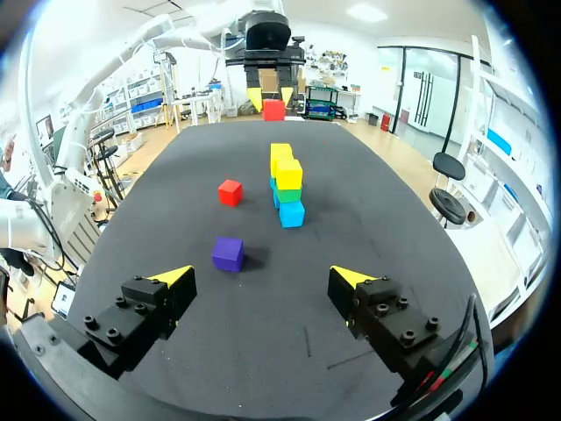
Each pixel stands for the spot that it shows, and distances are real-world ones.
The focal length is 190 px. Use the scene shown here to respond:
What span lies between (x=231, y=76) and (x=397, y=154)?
3643 millimetres

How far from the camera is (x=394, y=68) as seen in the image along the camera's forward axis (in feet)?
8.87

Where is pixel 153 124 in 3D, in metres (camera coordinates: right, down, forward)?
(-2.798, -1.955, 3.602)

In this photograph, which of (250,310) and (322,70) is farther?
(322,70)

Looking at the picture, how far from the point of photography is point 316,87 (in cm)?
329.8

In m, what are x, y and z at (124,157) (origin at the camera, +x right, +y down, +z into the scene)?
(-2.315, -0.752, 2.267)

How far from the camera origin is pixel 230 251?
7.93 inches

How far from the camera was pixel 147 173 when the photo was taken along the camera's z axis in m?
0.40

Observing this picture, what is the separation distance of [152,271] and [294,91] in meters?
0.34

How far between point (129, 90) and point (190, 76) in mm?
1654

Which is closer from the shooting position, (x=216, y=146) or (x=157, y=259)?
(x=157, y=259)

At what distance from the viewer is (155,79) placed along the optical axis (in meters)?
2.92

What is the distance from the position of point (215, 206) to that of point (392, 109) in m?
4.96

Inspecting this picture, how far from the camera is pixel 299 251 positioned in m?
0.24

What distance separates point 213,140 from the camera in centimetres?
54.9

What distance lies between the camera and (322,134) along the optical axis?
606 mm

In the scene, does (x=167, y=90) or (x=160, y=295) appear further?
(x=167, y=90)
